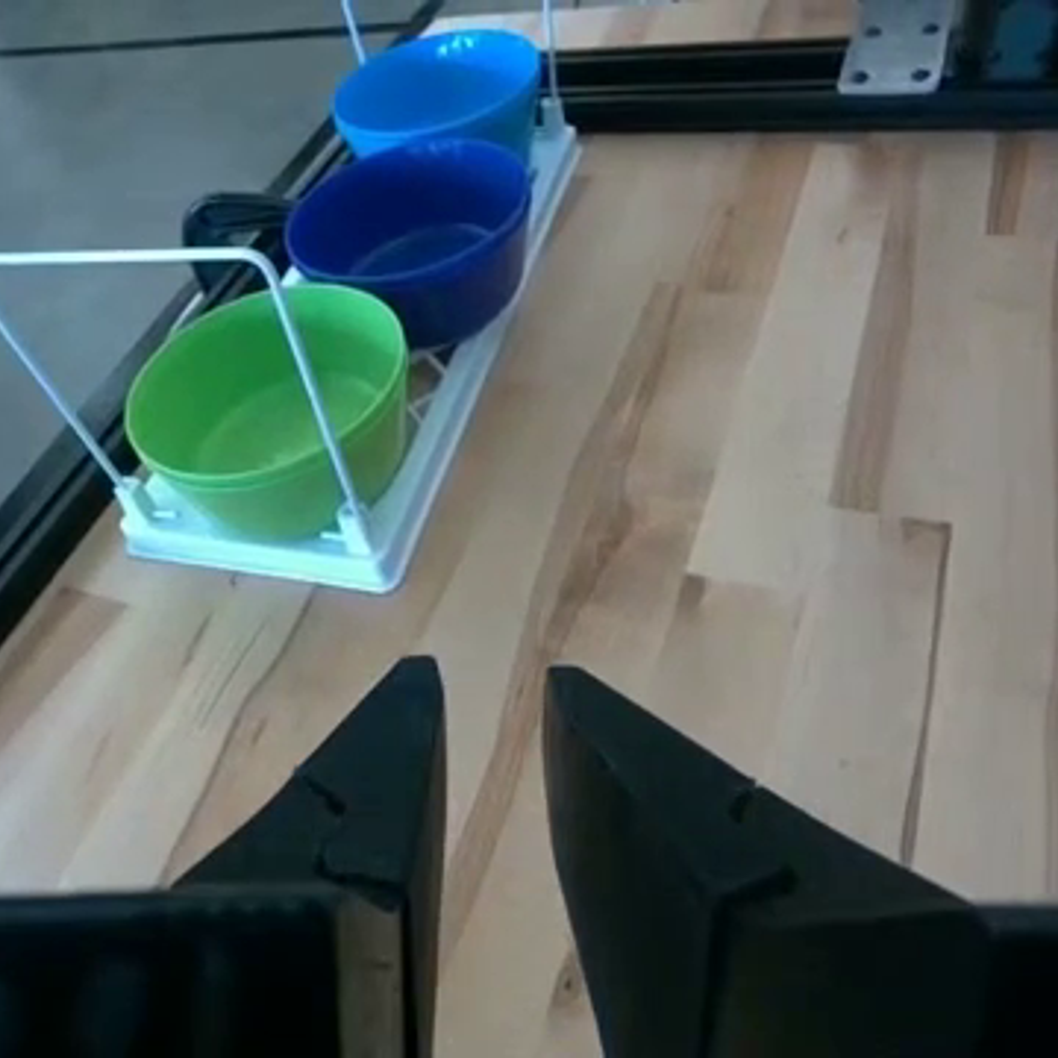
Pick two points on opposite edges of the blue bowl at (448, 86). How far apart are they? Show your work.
Real size: about 11.2 cm
Edge pixels: (336, 92), (536, 95)
Size in the image = sqrt((536 - 336)^2 + (95 - 92)^2) = 200 px
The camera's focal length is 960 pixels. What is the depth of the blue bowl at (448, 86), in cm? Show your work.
Depth = focal length * real size / size in the image = 960 * 11.2 / 200 = 53.8 cm
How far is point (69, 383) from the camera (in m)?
2.09
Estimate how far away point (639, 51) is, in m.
0.60
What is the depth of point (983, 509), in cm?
34.8
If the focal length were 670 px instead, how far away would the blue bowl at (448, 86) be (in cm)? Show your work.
Depth = focal length * real size / size in the image = 670 * 11.2 / 200 = 37.5 cm
